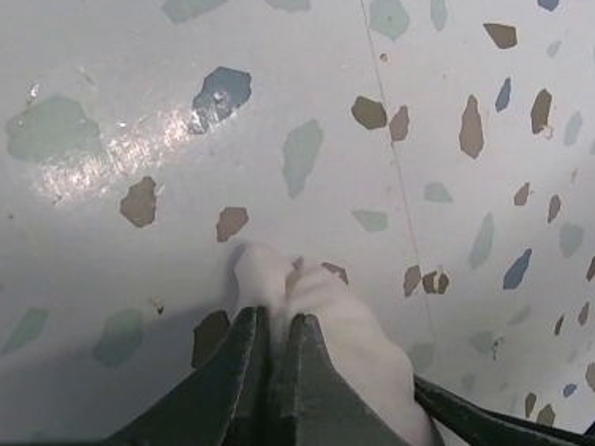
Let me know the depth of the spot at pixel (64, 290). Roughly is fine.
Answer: It's roughly 13cm from the lens.
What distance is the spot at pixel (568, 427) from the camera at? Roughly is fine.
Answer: Roughly 30cm.
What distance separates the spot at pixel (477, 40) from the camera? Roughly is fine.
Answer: Roughly 19cm from the viewpoint.
